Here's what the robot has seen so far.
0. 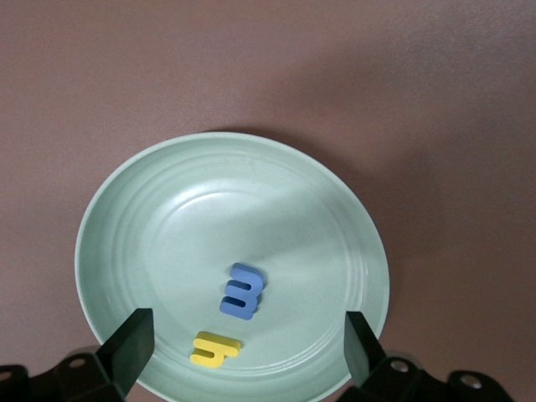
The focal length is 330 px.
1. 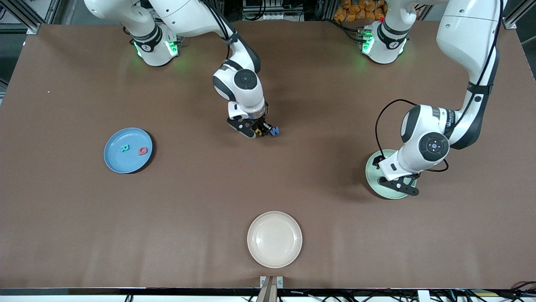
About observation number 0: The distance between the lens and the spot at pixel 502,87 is 186 millimeters.
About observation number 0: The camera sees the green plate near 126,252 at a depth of 223 millimeters.
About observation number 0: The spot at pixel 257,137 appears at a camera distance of 176 millimeters.
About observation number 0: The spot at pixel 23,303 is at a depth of 252 millimeters.
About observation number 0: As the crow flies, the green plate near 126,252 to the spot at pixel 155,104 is 102 millimeters.
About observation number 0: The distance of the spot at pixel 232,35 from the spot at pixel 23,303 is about 254 millimeters.
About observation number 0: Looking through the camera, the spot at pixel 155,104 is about 204 millimeters away.
